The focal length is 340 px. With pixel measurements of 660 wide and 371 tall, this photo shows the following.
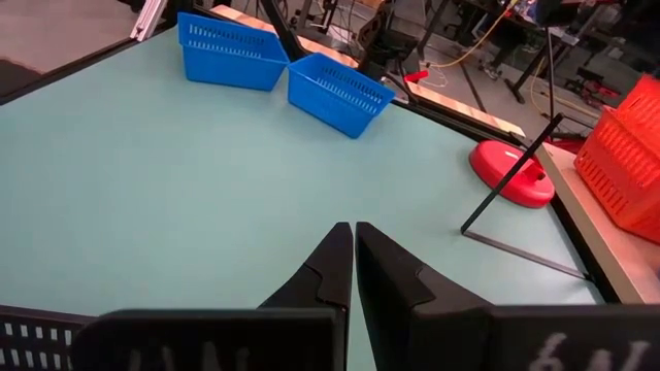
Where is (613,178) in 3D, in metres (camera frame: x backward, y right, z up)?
(-0.265, 0.226, 0.005)

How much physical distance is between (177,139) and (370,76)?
36.3 centimetres

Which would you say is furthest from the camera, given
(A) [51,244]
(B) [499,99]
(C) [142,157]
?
(B) [499,99]

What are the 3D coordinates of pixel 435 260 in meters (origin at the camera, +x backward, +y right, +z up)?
(-0.379, 0.120, -0.084)

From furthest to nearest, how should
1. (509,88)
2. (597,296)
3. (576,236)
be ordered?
(509,88), (576,236), (597,296)

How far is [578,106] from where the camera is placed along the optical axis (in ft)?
11.866

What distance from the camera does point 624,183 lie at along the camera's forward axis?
254 mm

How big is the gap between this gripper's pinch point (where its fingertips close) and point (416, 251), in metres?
0.288

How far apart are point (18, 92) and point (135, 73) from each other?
128 millimetres

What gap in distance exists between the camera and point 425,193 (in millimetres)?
466

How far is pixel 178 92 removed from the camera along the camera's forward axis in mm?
447

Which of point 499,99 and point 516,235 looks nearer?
point 516,235

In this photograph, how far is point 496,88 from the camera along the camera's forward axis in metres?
3.487

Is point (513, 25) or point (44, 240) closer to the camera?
point (44, 240)

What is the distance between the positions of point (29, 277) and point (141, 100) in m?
0.244

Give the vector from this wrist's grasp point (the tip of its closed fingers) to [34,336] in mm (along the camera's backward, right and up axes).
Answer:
(-69, -166, -62)

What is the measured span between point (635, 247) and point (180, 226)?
1.181 feet

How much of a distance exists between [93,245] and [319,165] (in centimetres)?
25.3

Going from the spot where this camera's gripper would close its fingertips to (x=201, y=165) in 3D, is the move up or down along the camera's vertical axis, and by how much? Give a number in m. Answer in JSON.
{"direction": "up", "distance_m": 0.040}

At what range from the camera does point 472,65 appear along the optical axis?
3652 mm

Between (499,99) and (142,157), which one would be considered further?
(499,99)

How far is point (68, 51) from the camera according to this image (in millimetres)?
1746

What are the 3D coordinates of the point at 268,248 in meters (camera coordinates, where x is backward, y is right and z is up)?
(-0.317, -0.056, -0.060)

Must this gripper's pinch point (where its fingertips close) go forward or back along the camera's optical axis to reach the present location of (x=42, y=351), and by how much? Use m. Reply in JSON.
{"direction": "forward", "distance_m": 0.075}

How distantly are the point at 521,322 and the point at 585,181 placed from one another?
334 millimetres

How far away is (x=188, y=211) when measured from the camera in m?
0.316

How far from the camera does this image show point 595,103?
12.611 feet
